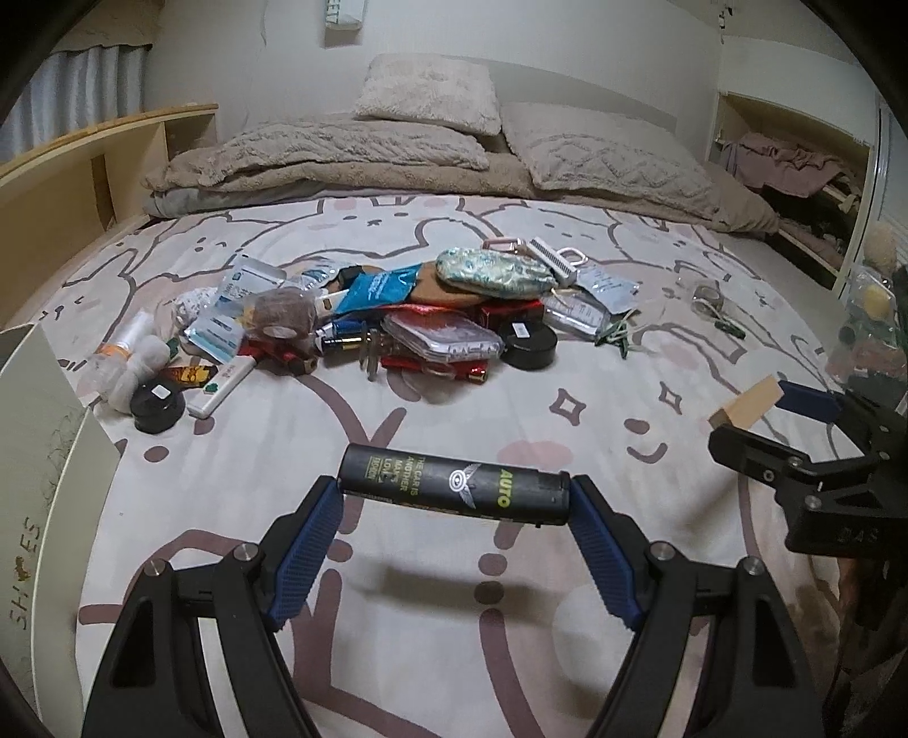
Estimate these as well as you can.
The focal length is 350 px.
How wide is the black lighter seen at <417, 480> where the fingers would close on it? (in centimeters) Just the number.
1.7

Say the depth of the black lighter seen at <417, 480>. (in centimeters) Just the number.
10.9

